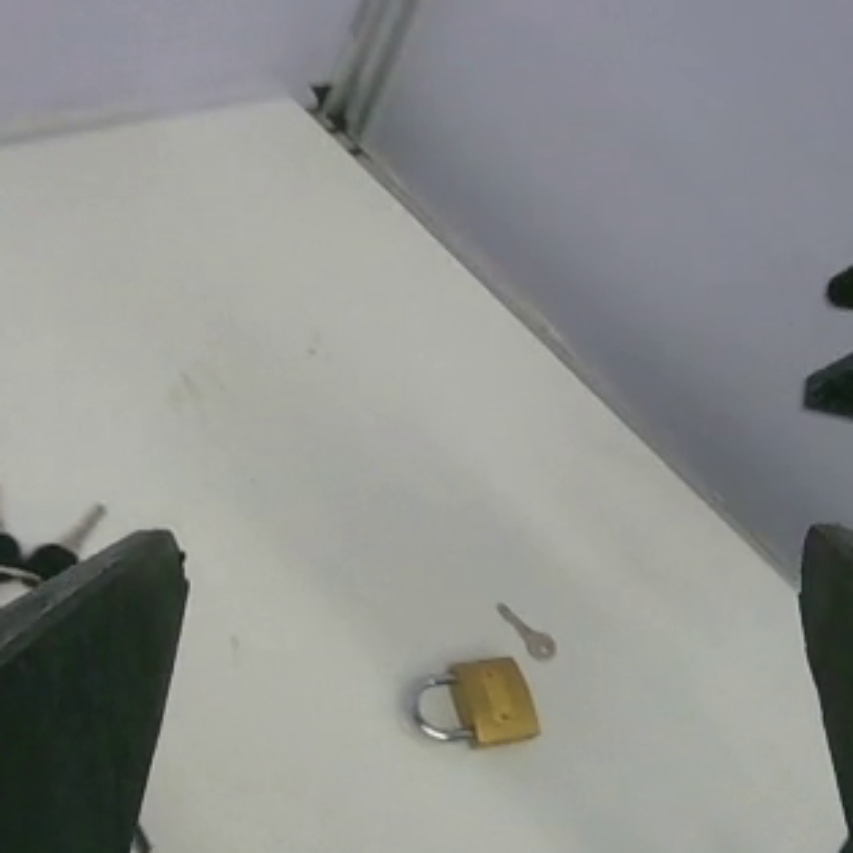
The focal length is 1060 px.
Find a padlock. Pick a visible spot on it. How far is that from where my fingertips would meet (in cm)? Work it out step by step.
Where the fingertips would meet: pixel (489, 548), depth ≈ 14.9 cm
Padlock: pixel (493, 696), depth ≈ 57.9 cm
Ahead = object depth − fingertip depth = 57.9 − 14.9 = 43.0 cm
Right of the fingertips ≈ -0.5 cm
Down from the fingertips ≈ 13.7 cm
Straight-line distance = √(ahead² + right² + down²) = √(43.0² + (-0.5)² + 13.7²) = 45.1 cm
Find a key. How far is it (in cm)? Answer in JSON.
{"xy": [539, 645], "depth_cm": 63.5}
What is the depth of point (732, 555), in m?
0.760
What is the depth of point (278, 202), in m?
0.807
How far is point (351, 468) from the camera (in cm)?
66.5
